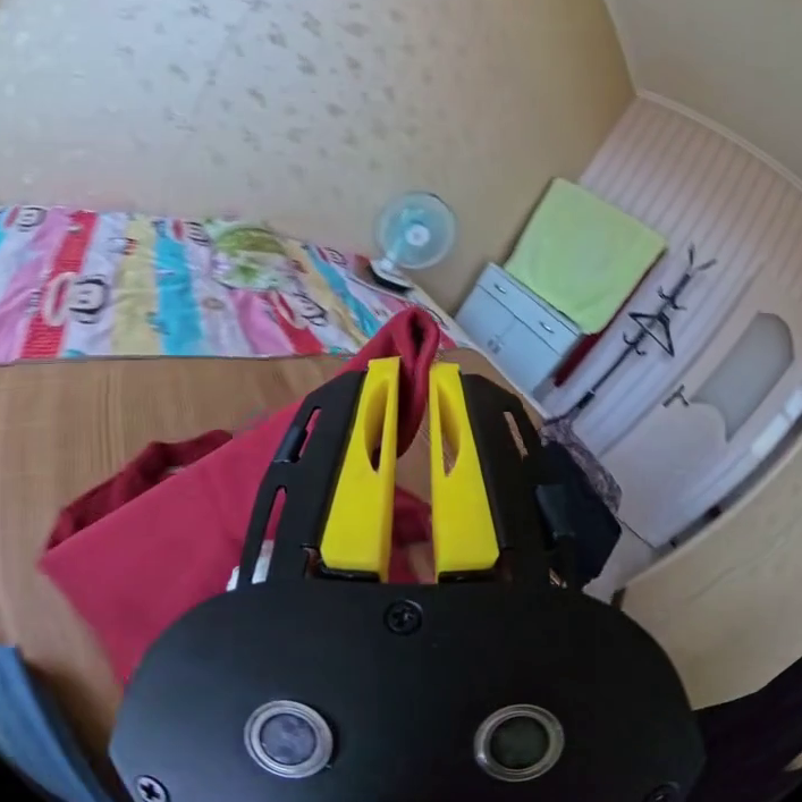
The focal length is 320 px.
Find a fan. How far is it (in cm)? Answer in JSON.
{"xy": [415, 230], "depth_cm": 151.0}
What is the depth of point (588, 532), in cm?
69.0
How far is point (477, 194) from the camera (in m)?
2.013
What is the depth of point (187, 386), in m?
0.567
